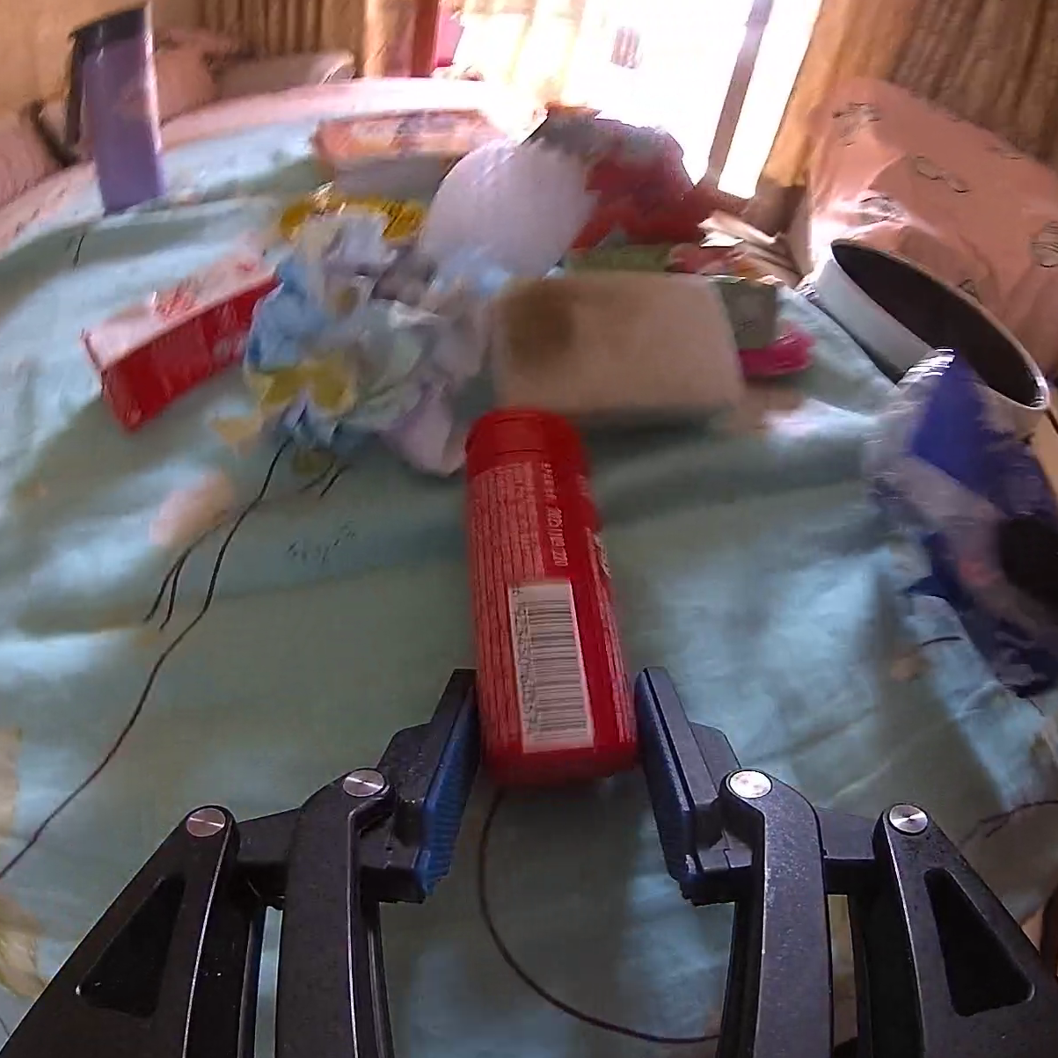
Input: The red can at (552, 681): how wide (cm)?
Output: 3.0 cm, roughly.
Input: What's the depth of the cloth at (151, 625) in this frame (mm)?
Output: The depth is 119 mm.
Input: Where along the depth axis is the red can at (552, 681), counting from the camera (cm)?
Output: That's 10.0 cm.
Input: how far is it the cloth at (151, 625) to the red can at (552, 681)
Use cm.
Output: Approximately 11.2 cm.
